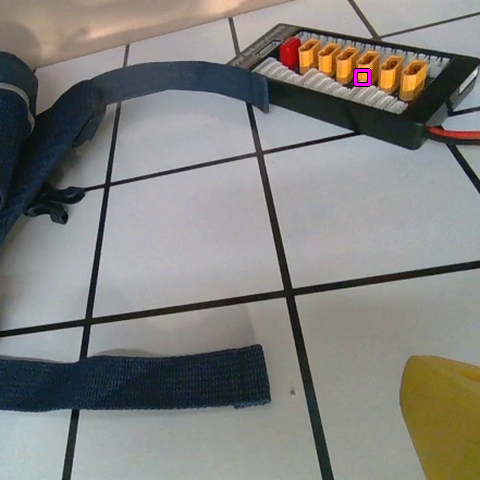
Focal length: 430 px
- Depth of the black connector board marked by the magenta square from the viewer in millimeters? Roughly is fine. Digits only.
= 257
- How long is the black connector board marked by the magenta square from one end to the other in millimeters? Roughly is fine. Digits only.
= 144
